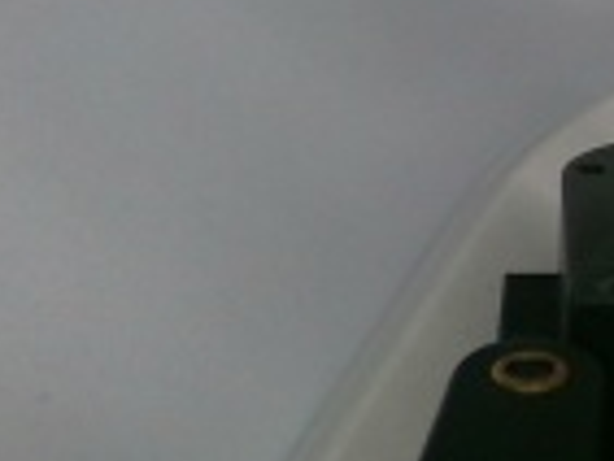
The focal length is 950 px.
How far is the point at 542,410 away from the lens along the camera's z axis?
0.216 ft

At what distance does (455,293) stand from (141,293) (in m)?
0.049

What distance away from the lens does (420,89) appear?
156mm

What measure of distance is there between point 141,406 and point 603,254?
8.6 centimetres

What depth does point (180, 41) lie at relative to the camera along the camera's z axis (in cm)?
15.4

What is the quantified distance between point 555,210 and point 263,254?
0.048 m

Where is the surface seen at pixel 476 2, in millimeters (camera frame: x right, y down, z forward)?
(29, -39, 159)

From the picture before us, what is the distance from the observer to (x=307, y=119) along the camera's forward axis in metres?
0.154

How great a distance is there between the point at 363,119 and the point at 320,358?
0.126ft

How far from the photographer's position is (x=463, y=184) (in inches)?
6.10

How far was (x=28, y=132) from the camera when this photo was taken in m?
0.151

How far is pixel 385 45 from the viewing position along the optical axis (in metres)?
0.157

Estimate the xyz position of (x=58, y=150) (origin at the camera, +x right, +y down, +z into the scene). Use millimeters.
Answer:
(-35, -12, 151)

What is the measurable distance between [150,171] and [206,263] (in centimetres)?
1.6

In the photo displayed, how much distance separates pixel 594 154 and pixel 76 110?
3.10 inches

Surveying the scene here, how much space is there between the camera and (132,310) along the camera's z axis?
0.149m

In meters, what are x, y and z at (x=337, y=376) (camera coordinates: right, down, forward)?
(0.005, 0.022, 0.149)

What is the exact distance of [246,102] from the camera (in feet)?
0.505
